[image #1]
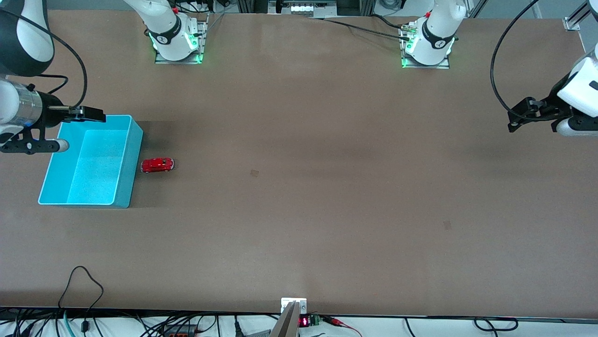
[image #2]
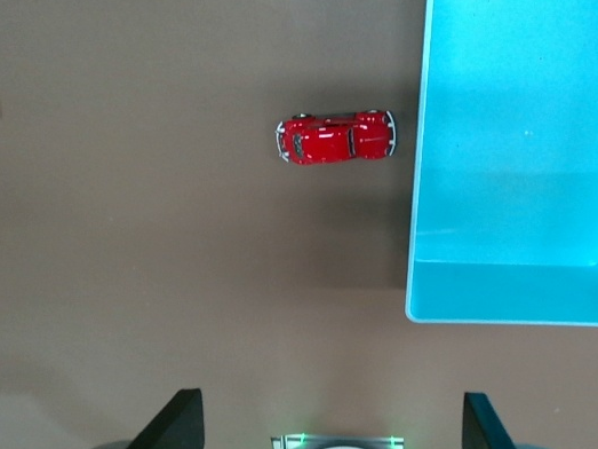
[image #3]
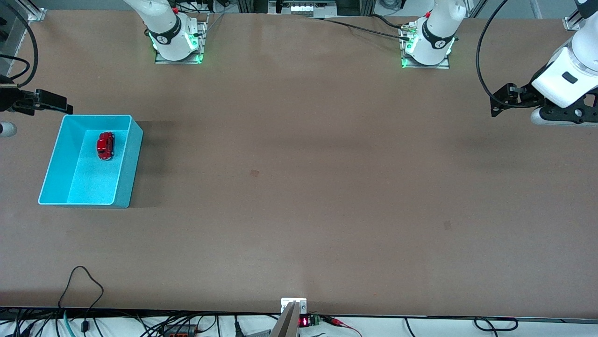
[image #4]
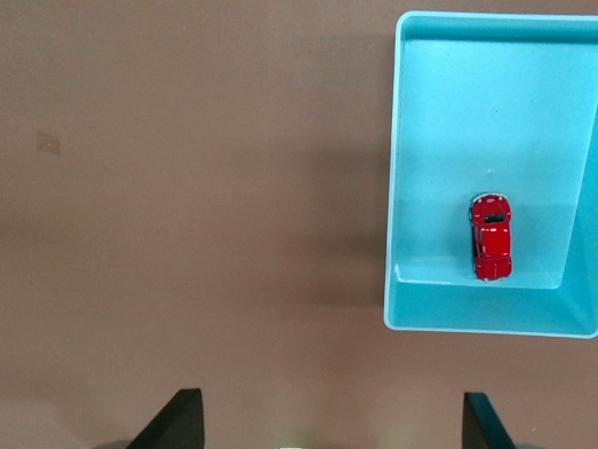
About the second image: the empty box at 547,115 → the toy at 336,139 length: 21.0 cm
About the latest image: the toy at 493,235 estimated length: 10.6 cm
